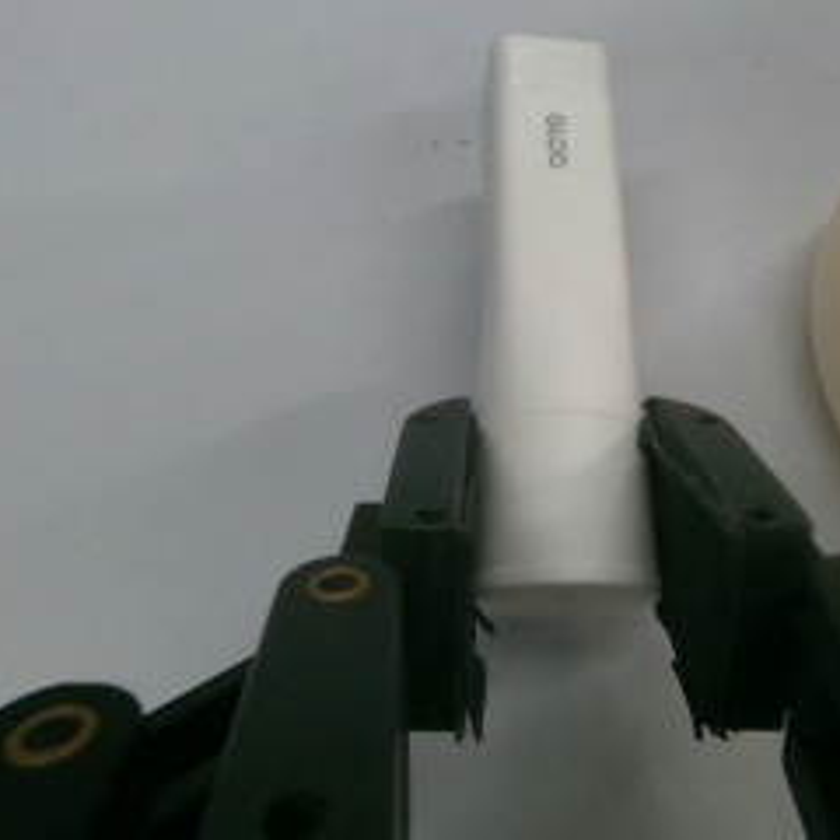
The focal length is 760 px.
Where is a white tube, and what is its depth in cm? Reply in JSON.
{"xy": [565, 498], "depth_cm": 8.3}
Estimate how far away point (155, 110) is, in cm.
15.6
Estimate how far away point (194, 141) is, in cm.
15.3
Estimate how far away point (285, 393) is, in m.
0.13
